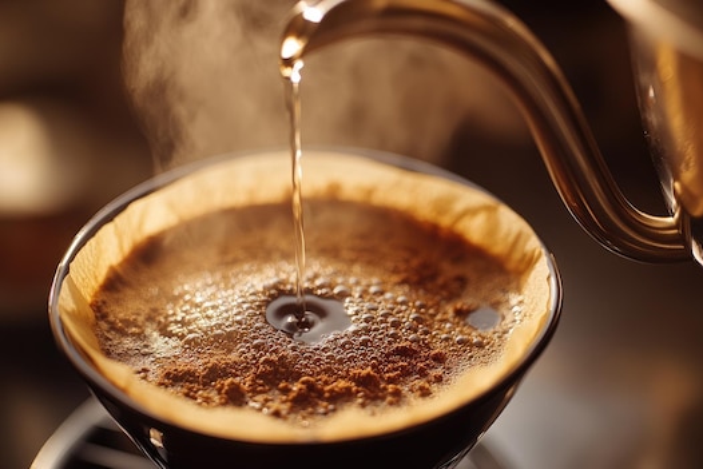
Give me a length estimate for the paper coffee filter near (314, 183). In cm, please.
11.2
